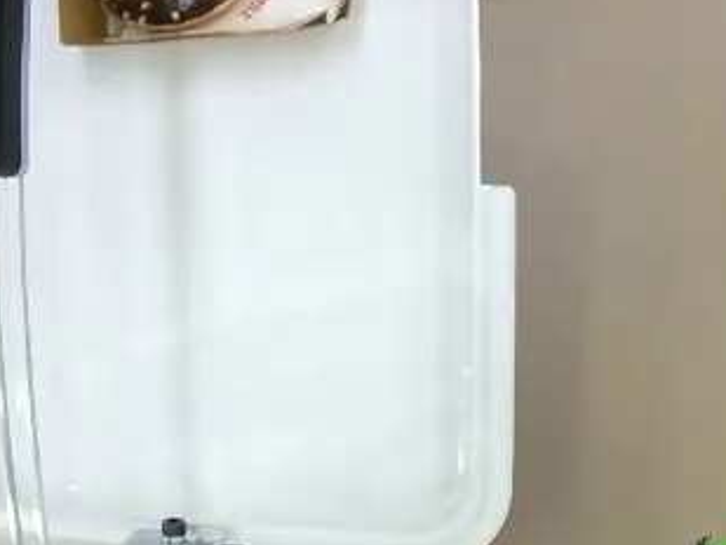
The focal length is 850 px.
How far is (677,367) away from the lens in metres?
0.383

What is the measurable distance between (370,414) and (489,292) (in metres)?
0.086

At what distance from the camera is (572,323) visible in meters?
0.389

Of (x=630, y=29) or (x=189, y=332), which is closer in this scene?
(x=630, y=29)

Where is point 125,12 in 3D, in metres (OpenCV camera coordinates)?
(-0.110, -0.122, 0.376)

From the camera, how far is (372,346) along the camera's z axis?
399 mm

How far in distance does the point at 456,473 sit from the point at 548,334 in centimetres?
7.9

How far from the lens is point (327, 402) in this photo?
40.4 cm

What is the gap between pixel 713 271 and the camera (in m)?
0.377

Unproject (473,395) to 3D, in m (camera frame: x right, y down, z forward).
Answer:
(0.050, 0.055, 0.379)

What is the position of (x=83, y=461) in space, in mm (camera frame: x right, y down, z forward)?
(-149, 98, 427)

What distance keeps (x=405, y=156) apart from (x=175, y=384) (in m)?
0.159

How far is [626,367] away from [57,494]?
11.94 inches

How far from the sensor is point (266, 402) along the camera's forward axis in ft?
1.340

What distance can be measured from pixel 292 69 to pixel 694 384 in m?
0.242

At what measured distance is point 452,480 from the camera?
39.6 centimetres

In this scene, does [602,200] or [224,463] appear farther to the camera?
[224,463]

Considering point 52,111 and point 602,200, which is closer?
point 602,200

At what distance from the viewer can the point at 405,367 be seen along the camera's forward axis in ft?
1.305

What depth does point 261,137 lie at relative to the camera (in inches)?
15.72

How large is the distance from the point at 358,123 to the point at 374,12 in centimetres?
5.3
